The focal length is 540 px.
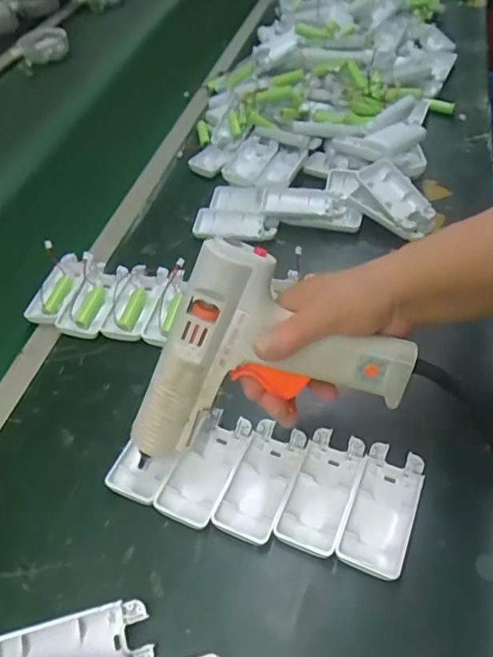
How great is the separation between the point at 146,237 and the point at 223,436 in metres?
0.29

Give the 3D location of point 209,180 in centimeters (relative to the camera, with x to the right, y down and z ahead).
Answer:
(-5.0, -20.1, 72.9)

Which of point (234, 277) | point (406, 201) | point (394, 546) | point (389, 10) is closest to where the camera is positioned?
point (234, 277)

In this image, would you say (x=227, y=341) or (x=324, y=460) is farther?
(x=324, y=460)

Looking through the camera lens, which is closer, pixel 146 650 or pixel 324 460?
pixel 146 650

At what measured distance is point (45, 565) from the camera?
397mm

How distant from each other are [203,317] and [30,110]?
90.5 cm

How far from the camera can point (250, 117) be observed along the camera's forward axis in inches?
29.42

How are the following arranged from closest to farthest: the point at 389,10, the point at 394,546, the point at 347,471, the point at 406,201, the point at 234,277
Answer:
1. the point at 234,277
2. the point at 394,546
3. the point at 347,471
4. the point at 406,201
5. the point at 389,10

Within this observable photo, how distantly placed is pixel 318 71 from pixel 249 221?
1.013ft

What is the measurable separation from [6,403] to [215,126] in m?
0.50

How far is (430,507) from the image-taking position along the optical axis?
410 mm

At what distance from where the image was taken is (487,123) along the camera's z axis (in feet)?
2.46

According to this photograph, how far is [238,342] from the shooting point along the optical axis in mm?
366

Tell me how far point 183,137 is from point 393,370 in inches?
21.72

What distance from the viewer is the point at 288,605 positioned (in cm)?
36.7

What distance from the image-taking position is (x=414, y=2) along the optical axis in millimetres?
1063

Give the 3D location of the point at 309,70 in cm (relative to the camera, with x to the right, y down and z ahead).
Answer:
(9.3, -38.3, 79.9)

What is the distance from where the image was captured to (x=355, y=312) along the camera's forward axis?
0.35 metres

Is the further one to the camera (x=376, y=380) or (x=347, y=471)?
(x=347, y=471)

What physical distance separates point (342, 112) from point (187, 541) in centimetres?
58.7

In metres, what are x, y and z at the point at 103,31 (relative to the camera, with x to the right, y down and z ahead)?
(-0.340, -0.703, 1.271)

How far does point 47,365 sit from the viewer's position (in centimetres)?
52.2
